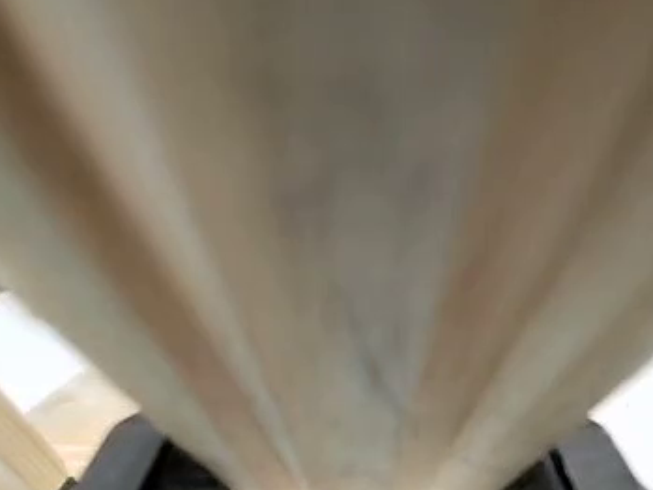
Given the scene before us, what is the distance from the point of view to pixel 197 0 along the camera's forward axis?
41 millimetres

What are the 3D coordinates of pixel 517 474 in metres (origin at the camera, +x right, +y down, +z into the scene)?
(0.025, 0.029, 0.068)

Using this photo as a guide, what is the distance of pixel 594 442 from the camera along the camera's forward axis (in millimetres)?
65

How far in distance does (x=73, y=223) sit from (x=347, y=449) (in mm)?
38

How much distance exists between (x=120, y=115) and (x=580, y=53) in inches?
1.31

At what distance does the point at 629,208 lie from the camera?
4.6cm

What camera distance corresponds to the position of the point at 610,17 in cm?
3.9

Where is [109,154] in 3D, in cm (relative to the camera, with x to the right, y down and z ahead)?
(-1.7, -0.7, 4.8)

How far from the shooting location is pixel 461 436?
0.207 ft

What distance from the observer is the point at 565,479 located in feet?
0.199

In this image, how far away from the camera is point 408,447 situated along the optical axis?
0.063 m

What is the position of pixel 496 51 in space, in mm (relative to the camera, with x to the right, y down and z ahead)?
(11, -13, 40)

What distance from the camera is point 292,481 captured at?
7.1 cm

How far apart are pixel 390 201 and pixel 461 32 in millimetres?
13

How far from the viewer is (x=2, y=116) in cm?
4.5

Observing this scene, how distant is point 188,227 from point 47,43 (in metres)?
0.016

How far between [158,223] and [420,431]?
36mm
